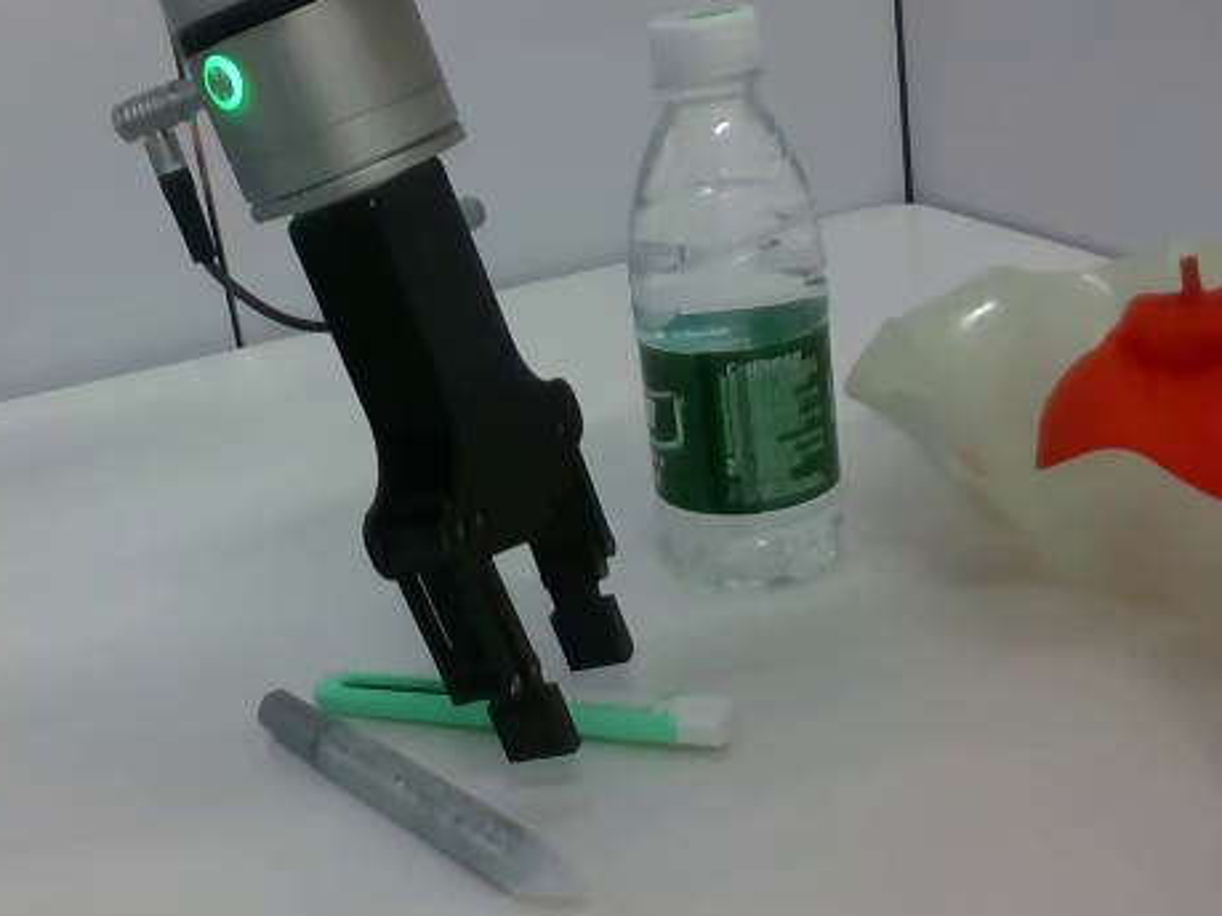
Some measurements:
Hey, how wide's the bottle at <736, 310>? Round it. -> roughly 0.06 m
